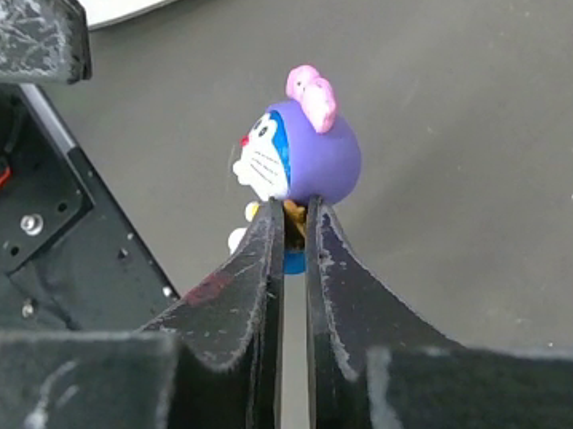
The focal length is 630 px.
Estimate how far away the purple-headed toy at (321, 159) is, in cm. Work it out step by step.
Actual span ~ 2.8 cm
Edge pixels: (261, 115), (355, 184)
Span in the image = sqrt((355 - 261)**2 + (184 - 115)**2) = 117 px
Depth = focal length * actual span / span in the image = 630 * 2.8 / 117 = 15.1 cm
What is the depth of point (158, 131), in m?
0.403
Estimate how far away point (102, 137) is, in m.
0.414
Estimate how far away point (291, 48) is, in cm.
39.5
